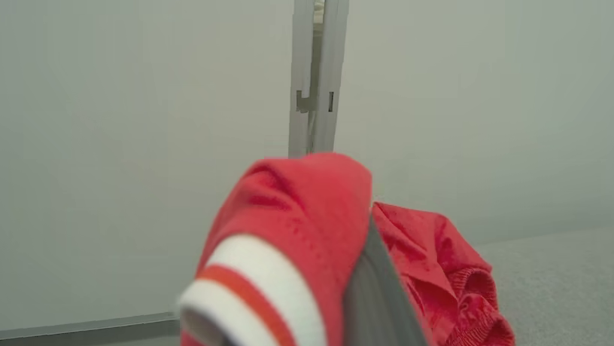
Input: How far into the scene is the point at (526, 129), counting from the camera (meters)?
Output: 0.731 meters.
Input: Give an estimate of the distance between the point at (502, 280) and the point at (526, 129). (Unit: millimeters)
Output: 445 millimeters.
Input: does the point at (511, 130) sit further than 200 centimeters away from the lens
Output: Nope.
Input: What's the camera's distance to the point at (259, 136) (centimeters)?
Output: 63.2 centimeters.
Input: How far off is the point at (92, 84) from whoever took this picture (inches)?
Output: 21.4 inches.
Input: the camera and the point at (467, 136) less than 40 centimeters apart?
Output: Nope.
